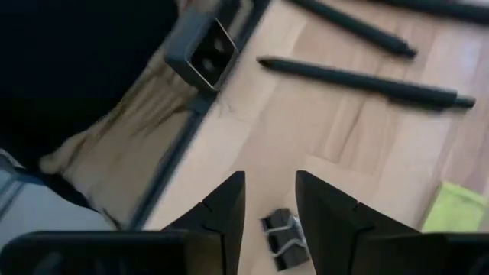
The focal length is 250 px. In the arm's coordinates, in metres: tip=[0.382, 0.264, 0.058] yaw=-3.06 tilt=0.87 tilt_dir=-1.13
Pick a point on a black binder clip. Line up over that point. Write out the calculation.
Black binder clip: pixel (283, 228)
Spot straight below the gripper: (298, 204)
Error right in the image ≈ -0.009 m
Error up in the image ≈ -0.014 m
Image right, in the arm's axes = (cos(yaw), sin(yaw)) = (cos(-3.06), sin(-3.06)) = (-0.997, -0.082)
Image up, in the arm's axes = (-sin(yaw), cos(yaw)) = (0.082, -0.997)
Move = error right × image right + error up × image up = -0.009 × (-0.997, -0.082) + (-0.014) × (0.082, -0.997) = (0.008, 0.015) m
Target = tip + move = (0.382, 0.264) + (0.008, 0.015) = (0.390, 0.279) m
Distance to move = √(0.008² + 0.015²) = 0.017 m
Lined up before the move (within 0.02 m)? 0.017 < 0.02, so yes
